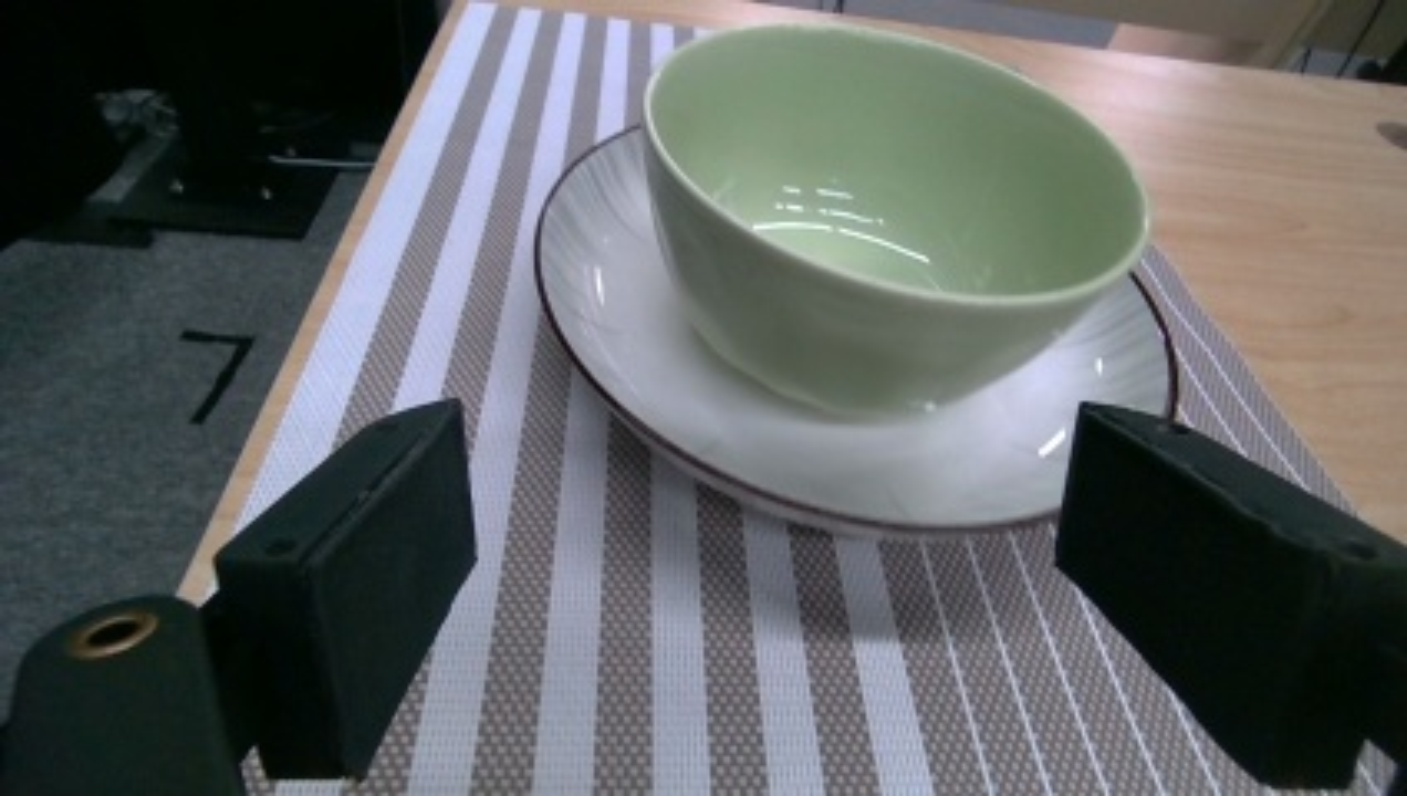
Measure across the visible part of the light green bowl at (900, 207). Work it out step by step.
Physical size ≈ 11.1 cm
Edges: (658, 218), (1146, 218)
Size in the image = 1146 − 658 = 488 px
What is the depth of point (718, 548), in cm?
17.3
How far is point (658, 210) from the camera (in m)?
0.164
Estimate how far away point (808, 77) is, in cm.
21.5
